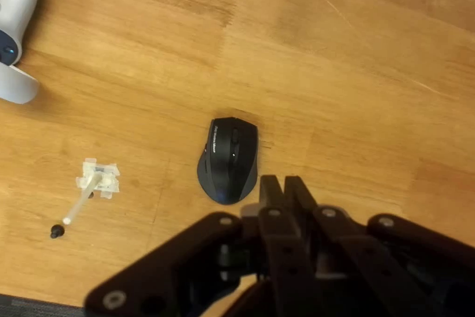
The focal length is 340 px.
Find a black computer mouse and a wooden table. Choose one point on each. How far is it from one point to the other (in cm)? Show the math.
Black computer mouse: at (228, 157), depth ≈ 37.7 cm
Wooden table: at (385, 103), depth ≈ 40.9 cm
Gap across the image ≈ 19.9 cm
Depth gap = 40.9 − 37.7 = 3.2 cm
Distance = √(gap across the image² + depth gap²) = √(19.9² + 3.2²) = 20.2 cm
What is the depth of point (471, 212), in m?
0.456
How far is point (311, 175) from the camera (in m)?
0.423
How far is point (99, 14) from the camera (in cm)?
35.9
